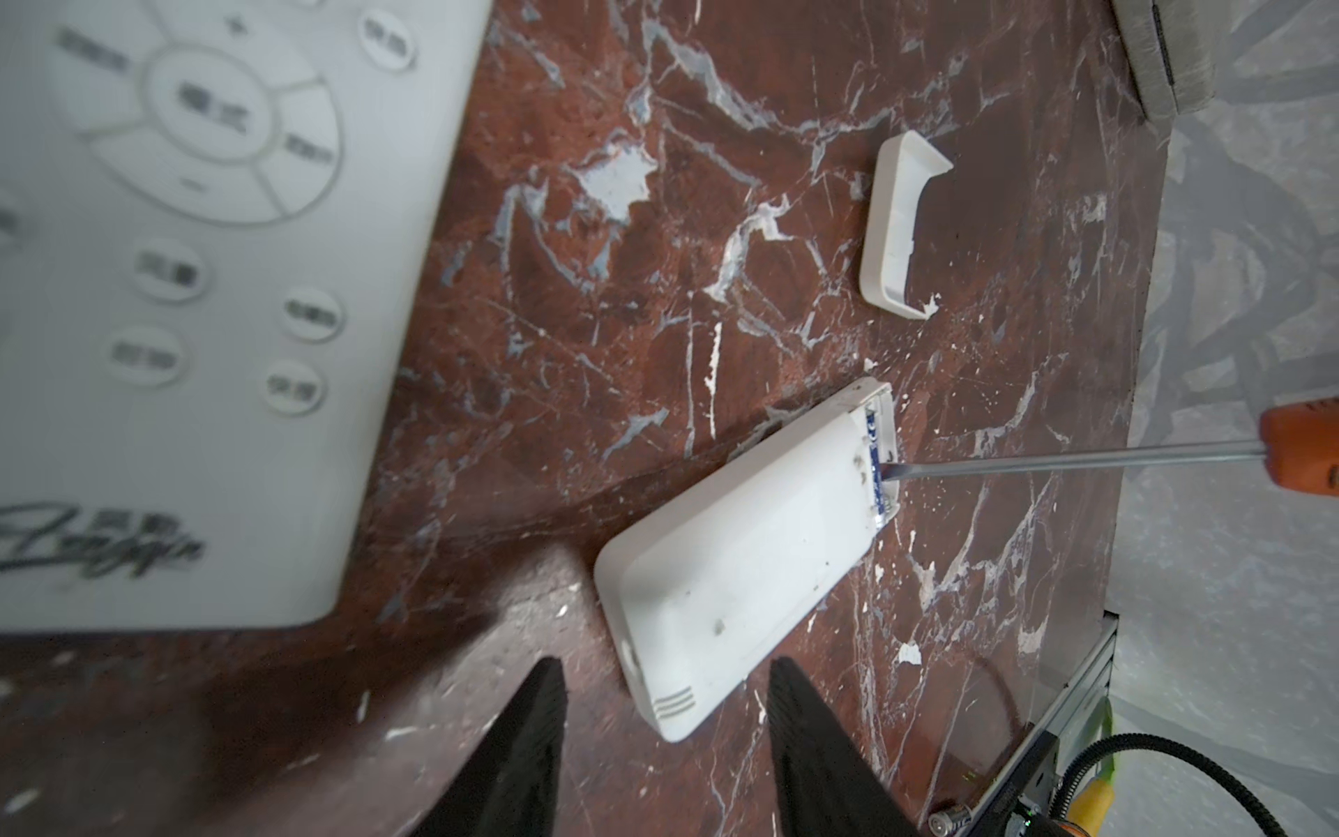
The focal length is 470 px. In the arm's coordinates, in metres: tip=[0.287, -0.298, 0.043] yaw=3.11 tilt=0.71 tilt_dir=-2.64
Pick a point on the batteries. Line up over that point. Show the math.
Batteries: pixel (874, 464)
Going straight down, the gripper lands at: (599, 627)
Gap right in the image: about 0.101 m
Gap up in the image: about 0.026 m
Image right, in the arm's axes = (cos(yaw), sin(yaw)) = (cos(3.11), sin(3.11)) = (-1.000, 0.032)
Image up, in the arm's axes = (-sin(yaw), cos(yaw)) = (-0.032, -1.000)
Move = gap right * image right + gap up * image up = 0.101 * (-1.000, 0.032) + 0.026 * (-0.032, -1.000) = (-0.102, -0.023) m
Target = tip + move = (0.287, -0.298) + (-0.102, -0.023) = (0.185, -0.321) m
Length of the move = sqrt((-0.102)^2 + (-0.023)^2) = 0.105 m
Lined up to begin with (within 0.02 m)? 0.105 >= 0.02, so no
